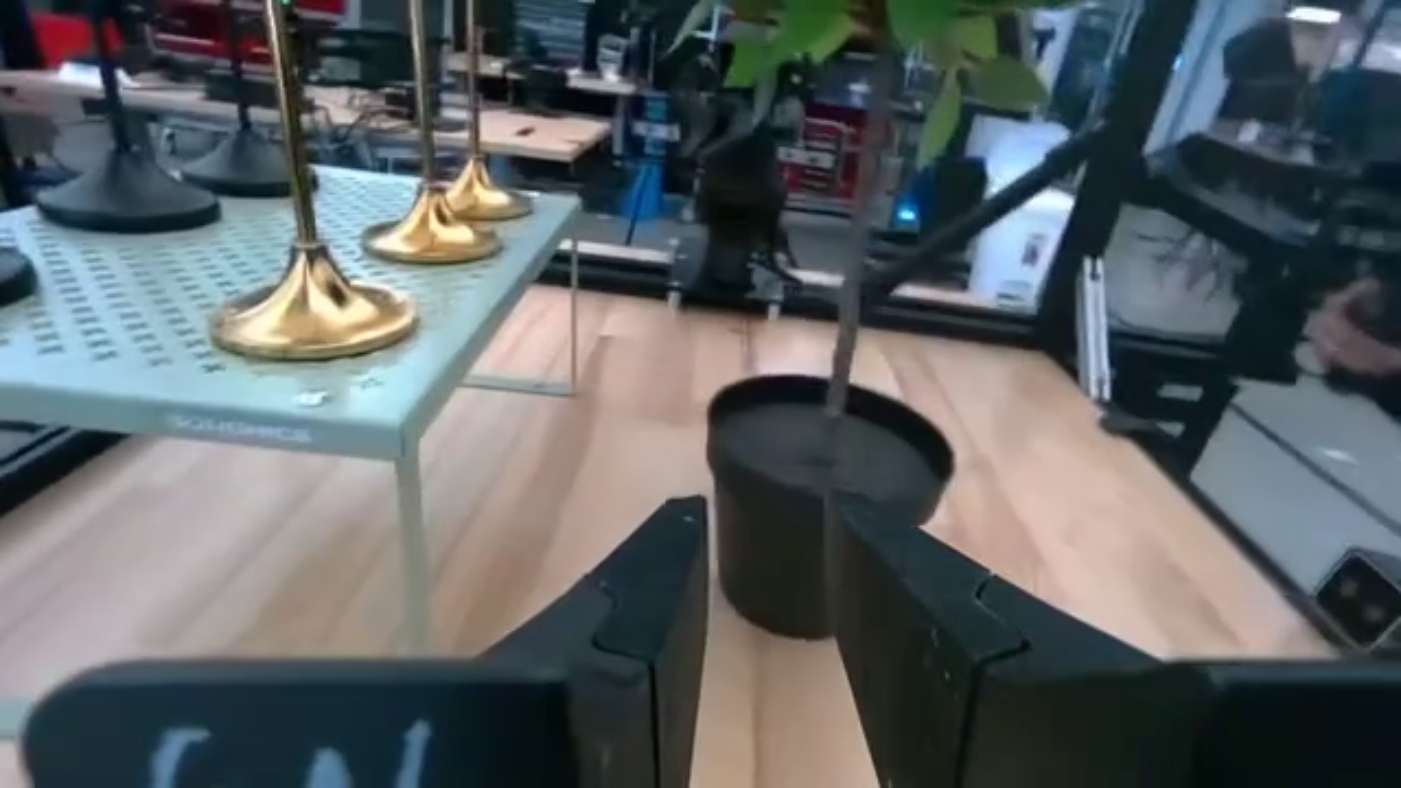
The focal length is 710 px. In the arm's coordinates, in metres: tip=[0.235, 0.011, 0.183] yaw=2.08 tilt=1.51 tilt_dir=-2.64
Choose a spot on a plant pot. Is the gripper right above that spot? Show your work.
Plant pot: at (767, 441)
Where the gripper would land: below the image
Error right in the image ≈ 0.031 m
Error up in the image ≈ 0.226 m
Image right, in the arm's axes = (cos(yaw), sin(yaw)) = (cos(2.08), sin(2.08)) = (-0.487, 0.873)
Image up, in the arm's axes = (-sin(yaw), cos(yaw)) = (-0.873, -0.487)
Move = error right * image right + error up * image up = 0.031 * (-0.487, 0.873) + 0.226 * (-0.873, -0.487) = (-0.212, -0.083) m
Target = tip + move = (0.235, 0.011) + (-0.212, -0.083) = (0.023, -0.072) m
Length of the move = sqrt((-0.212)^2 + (-0.083)^2) = 0.228 m
Lined up (within 0.02 m)? 0.228 >= 0.02, so no
